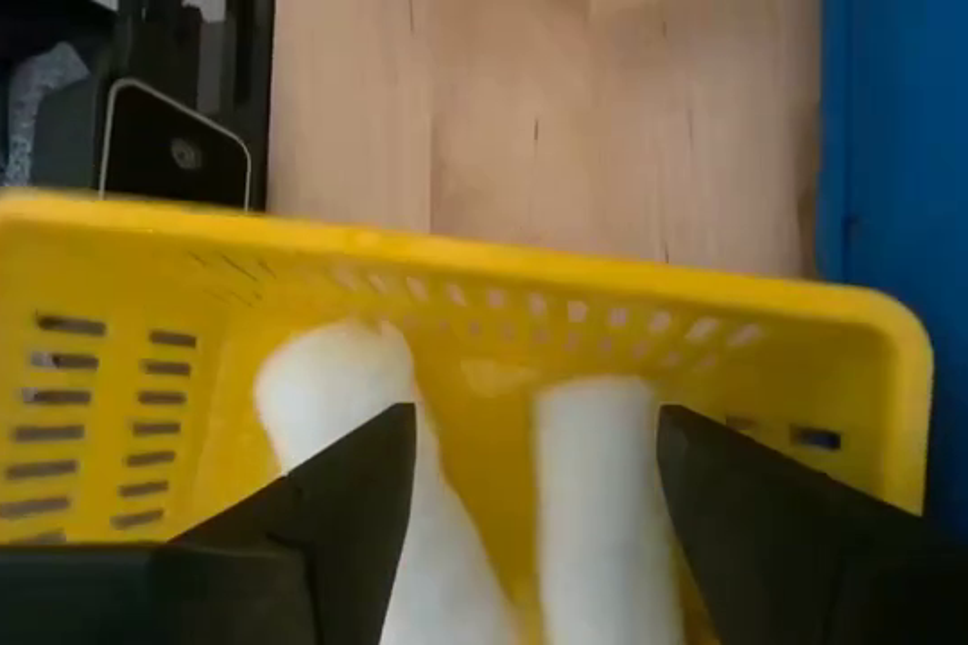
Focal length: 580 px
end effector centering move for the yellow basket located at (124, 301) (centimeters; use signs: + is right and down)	-8.9, -1.8
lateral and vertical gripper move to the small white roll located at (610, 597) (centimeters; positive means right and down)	1.4, 4.0
